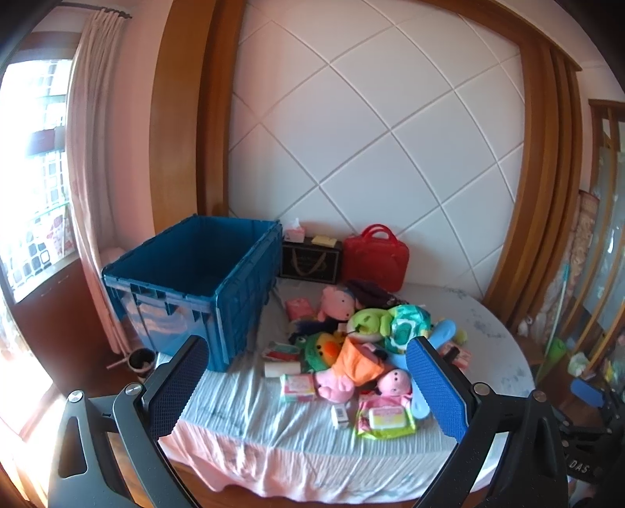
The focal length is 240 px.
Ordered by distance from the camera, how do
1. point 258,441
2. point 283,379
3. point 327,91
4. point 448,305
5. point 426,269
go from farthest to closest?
point 426,269, point 448,305, point 327,91, point 283,379, point 258,441

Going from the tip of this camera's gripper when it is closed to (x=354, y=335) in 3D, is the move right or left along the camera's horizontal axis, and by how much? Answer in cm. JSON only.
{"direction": "right", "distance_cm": 11.8}

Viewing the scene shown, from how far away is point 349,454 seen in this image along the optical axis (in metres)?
0.43

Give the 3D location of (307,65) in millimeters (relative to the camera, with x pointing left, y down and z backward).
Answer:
(5, -901, -802)

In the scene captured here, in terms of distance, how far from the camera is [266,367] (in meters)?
0.62

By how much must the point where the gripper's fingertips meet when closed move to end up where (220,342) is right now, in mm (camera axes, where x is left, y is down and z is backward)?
(206, 144, -391)

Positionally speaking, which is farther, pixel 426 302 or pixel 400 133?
pixel 426 302

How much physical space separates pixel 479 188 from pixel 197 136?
1359 mm

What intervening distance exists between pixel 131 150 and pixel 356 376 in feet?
5.38

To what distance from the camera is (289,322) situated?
32.97 inches

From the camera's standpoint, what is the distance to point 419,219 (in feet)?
3.47

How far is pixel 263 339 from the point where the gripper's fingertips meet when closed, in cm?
67.4

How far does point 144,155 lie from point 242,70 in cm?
75.5

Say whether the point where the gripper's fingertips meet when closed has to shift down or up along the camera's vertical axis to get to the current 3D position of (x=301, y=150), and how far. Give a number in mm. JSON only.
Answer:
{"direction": "up", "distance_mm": 555}

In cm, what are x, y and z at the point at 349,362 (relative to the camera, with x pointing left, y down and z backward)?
(-9.9, 23.3, -55.1)

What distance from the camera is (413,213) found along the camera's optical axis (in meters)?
1.05

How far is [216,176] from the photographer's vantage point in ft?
3.22

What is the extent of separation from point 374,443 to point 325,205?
3.158 feet

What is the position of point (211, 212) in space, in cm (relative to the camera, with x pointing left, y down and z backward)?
(46.4, -25.8, -107.0)

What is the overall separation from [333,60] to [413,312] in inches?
41.96

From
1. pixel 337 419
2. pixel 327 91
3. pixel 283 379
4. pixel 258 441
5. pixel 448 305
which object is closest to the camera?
pixel 258 441

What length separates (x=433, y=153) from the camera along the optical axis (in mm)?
909

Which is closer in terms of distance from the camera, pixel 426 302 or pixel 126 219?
pixel 426 302

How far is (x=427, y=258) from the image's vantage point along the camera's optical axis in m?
1.14

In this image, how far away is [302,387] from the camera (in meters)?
0.57

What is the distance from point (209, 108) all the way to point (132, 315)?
2.930 ft

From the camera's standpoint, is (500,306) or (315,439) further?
(500,306)
